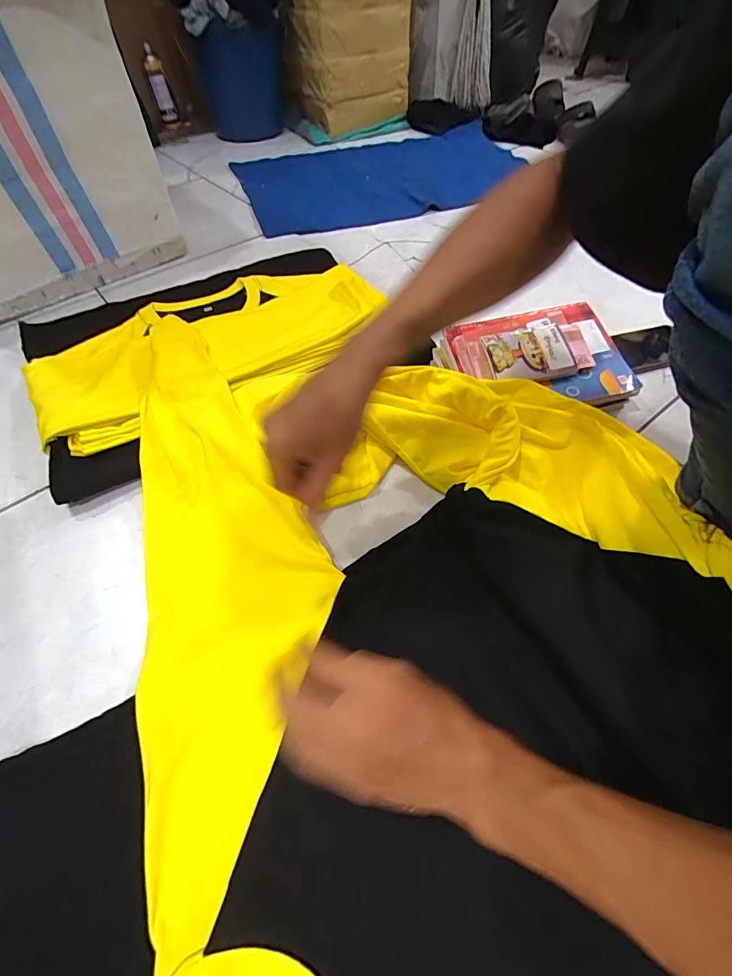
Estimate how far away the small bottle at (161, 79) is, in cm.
136.2
